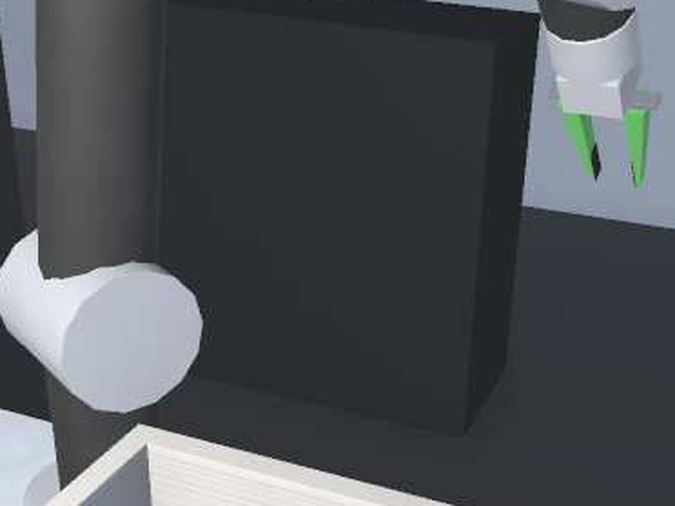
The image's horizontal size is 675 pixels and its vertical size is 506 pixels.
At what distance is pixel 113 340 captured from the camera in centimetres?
62.0

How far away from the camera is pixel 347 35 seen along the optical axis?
199.7cm

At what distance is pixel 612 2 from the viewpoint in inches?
27.44

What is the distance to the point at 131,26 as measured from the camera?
0.581m

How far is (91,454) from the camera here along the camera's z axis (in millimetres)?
667

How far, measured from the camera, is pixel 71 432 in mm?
664

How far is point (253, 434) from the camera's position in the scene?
87.48 inches

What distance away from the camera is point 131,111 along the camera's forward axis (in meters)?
0.597
